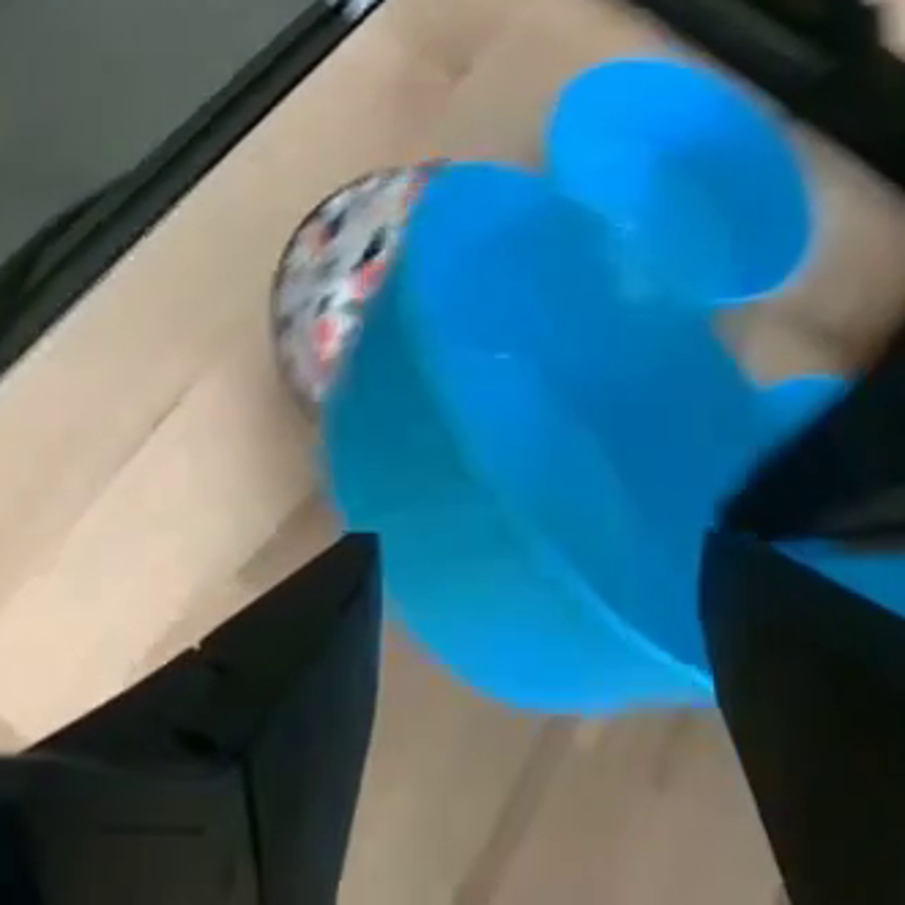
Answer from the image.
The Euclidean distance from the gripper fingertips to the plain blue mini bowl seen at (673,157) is 349 millimetres.
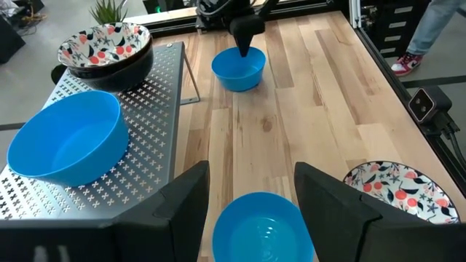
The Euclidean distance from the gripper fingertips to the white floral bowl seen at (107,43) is 358 millimetres.
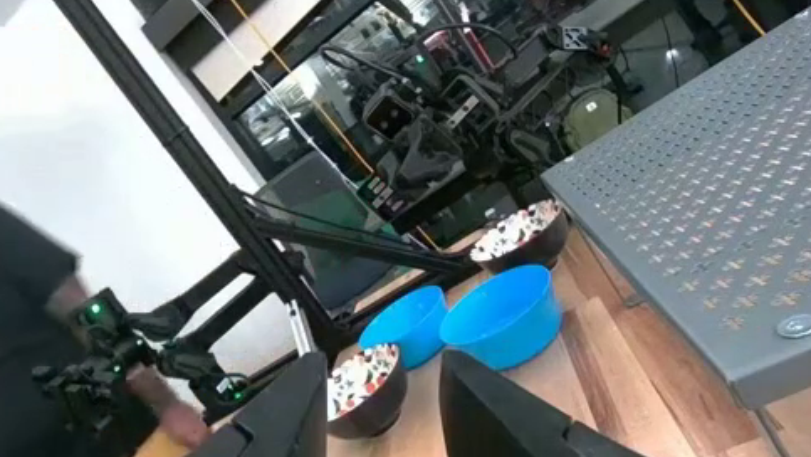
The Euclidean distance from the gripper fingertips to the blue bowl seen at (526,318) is 401 millimetres.
